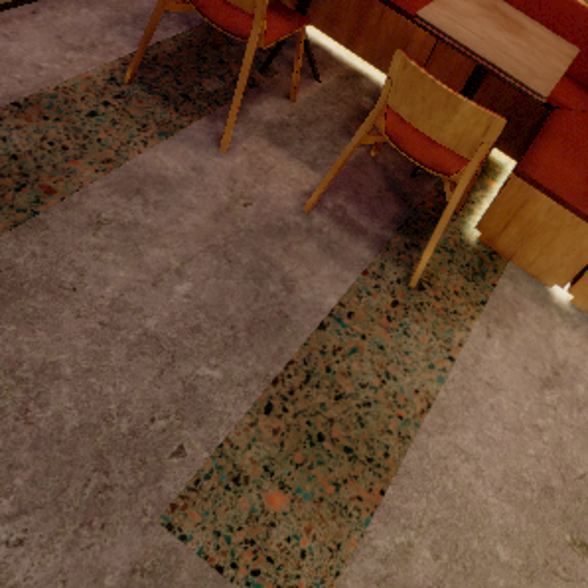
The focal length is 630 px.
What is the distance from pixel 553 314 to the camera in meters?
2.74

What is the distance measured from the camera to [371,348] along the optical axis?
7.77 feet

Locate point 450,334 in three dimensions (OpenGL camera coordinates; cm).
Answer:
(64, -15, -251)

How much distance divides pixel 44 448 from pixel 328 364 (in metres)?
0.90

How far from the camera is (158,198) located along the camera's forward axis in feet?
8.20

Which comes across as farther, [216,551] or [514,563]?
[514,563]

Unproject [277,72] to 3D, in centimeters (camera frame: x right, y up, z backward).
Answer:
(-8, 117, -321)

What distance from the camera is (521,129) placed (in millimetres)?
3163

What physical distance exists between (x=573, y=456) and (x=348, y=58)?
239 cm

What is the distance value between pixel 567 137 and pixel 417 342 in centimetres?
131

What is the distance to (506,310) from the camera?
8.77ft

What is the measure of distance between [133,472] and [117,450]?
3.0 inches

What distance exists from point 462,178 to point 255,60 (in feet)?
4.91

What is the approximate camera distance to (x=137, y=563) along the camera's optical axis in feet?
5.88

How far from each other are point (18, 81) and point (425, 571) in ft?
7.77

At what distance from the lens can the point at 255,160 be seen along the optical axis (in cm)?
277

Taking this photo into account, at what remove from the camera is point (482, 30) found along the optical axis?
8.22ft

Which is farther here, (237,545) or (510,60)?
(510,60)

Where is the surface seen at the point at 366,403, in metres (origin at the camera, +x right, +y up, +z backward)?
(0.26, -0.36, -2.23)

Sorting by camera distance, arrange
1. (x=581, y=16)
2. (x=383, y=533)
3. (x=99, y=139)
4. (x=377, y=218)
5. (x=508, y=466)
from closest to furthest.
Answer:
(x=383, y=533)
(x=508, y=466)
(x=99, y=139)
(x=377, y=218)
(x=581, y=16)

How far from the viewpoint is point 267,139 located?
2879mm

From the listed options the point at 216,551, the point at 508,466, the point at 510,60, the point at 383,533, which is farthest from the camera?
the point at 510,60

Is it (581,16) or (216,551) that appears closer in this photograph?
(216,551)
